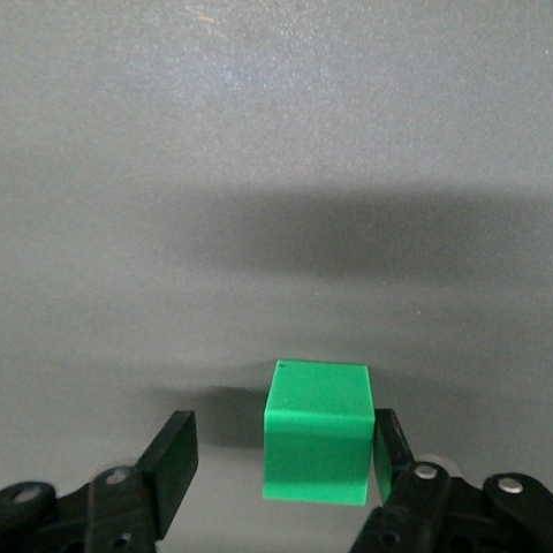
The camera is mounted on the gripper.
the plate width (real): No plate in view.
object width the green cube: 1.4 in.
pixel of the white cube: Can't see any white cube.
